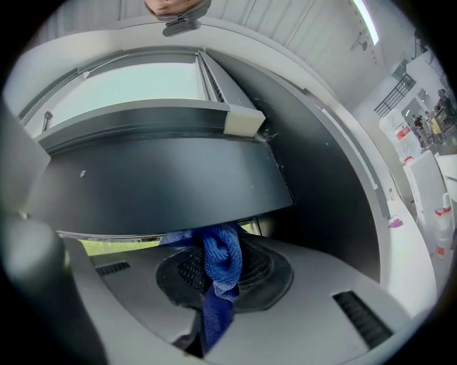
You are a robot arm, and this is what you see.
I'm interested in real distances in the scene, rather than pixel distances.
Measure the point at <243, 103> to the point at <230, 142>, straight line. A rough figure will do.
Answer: Roughly 5cm.
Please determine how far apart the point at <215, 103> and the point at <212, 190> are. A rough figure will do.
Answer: Roughly 7cm.
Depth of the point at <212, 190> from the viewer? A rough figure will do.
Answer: Roughly 6cm.
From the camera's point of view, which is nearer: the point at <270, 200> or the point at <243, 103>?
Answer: The point at <270, 200>.
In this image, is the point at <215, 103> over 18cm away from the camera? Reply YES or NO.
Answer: NO.
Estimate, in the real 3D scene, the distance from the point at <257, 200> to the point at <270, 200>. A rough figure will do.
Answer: Roughly 1cm.
